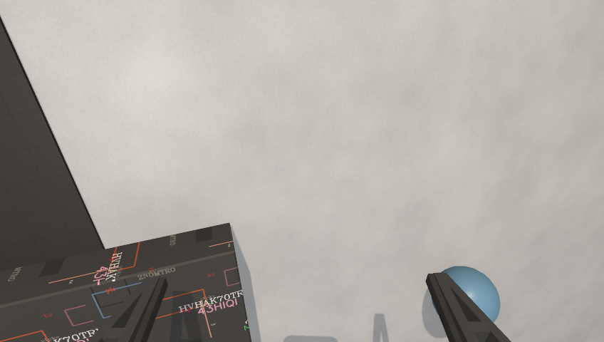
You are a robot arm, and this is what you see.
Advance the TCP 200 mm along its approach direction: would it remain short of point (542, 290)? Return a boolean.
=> false
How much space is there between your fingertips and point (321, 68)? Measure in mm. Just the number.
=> 92
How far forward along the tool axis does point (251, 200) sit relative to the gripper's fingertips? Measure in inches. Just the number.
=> 2.1
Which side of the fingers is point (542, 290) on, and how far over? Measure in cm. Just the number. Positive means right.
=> 22.4
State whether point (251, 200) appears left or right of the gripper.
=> left
